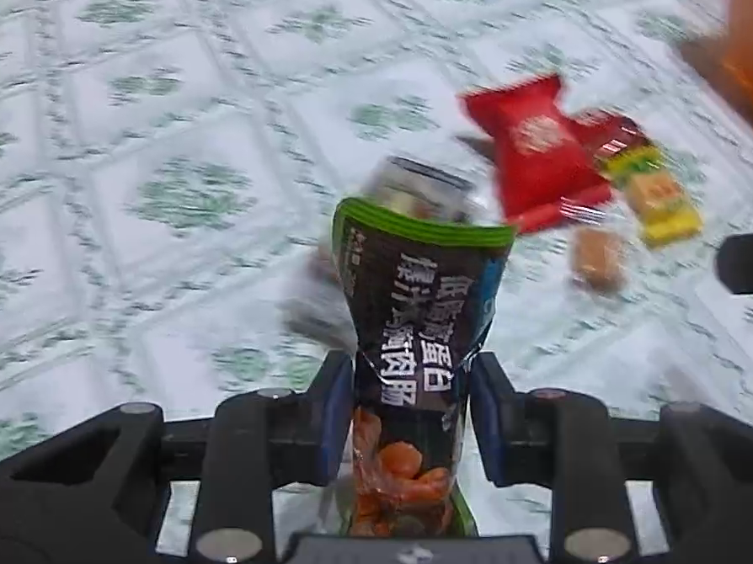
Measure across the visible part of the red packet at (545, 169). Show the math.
Physical size ≈ 6.2 cm
Endpoints: (513, 85), (563, 217)
Size in the image = sqrt((563 - 513)^2 + (217 - 85)^2) = 141 px
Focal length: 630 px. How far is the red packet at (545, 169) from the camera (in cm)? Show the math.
Depth = focal length * physical size / size in the image = 630 * 6.2 / 141 = 27.7 cm
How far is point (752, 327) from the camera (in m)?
0.23
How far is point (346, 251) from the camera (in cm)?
16.0
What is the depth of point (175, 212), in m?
0.25
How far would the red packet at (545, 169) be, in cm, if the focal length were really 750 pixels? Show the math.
Depth = focal length * physical size / size in the image = 750 * 6.2 / 141 = 33.0 cm
